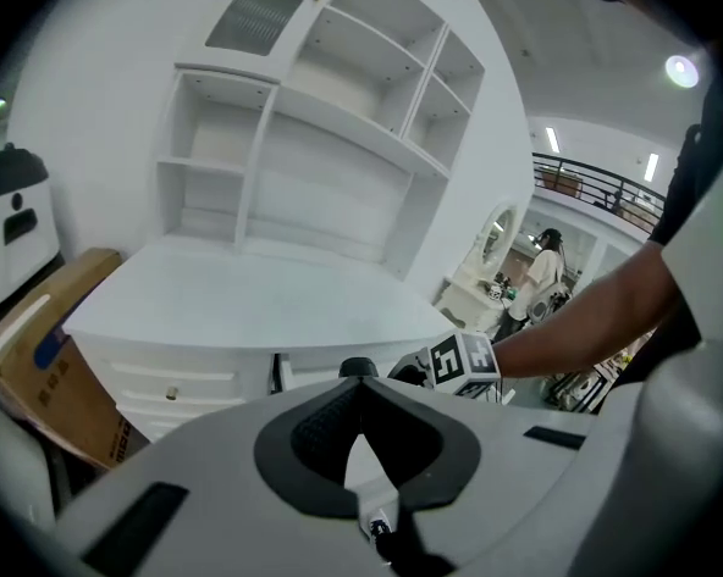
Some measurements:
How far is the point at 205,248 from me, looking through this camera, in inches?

Roughly 17.9 in.

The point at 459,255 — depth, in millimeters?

Maybe 1366 mm.

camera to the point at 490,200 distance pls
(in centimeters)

Somewhere near 119.7 cm.

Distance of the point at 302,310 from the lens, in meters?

Depth: 0.404 m.

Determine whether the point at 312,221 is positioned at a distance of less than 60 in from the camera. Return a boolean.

True

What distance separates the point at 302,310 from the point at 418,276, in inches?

That's roughly 40.0 in.

